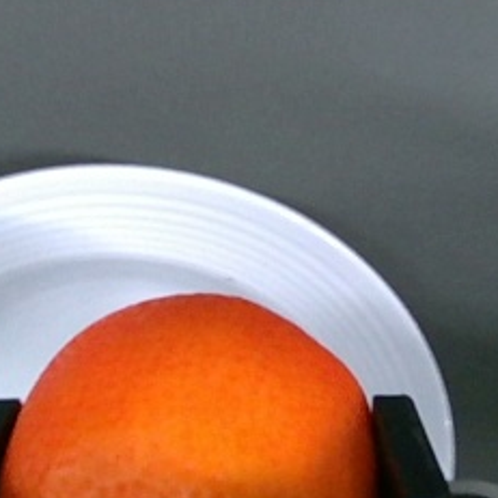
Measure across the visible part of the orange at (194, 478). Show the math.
True size ≈ 6.0 cm
Edges: (1, 478), (376, 478)
Size in pixels = 376 − 1 = 375 px
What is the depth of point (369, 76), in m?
0.267
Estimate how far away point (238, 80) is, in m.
0.264
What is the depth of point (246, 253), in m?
0.254
